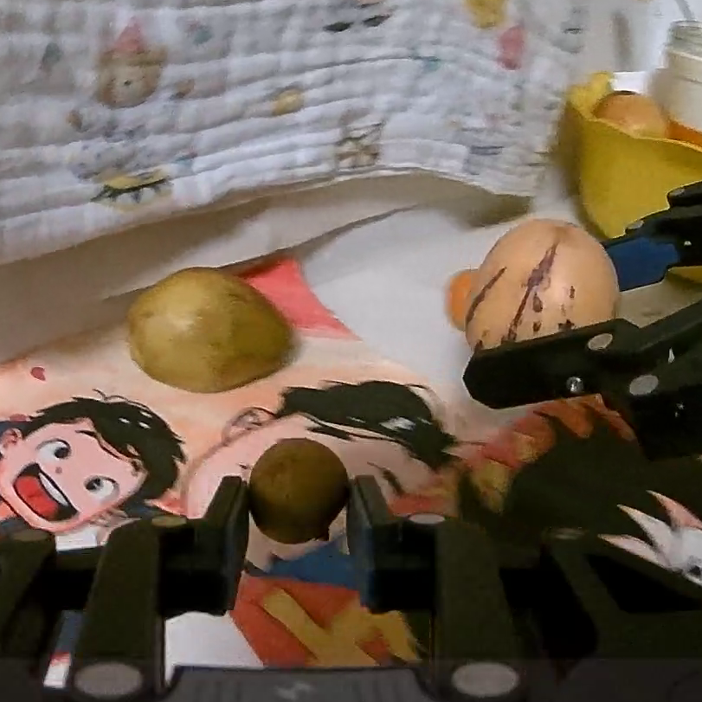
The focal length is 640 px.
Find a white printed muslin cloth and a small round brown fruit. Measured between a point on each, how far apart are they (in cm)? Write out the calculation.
White printed muslin cloth: pixel (136, 24), depth ≈ 21.8 cm
Small round brown fruit: pixel (298, 489), depth ≈ 15.5 cm
Offset in the image plane ≈ 16.8 cm
Depth offset = 21.8 - 15.5 = 6.3 cm
Straight-line distance = √(offset in the image plane² + depth offset²) = √(16.8² + 6.3²) = 17.9 cm
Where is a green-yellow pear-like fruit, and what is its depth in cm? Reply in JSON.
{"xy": [209, 329], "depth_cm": 26.6}
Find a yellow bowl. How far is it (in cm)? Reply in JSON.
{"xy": [629, 171], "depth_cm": 34.2}
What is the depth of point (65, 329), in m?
0.290
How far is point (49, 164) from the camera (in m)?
0.211
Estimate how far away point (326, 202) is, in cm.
33.7
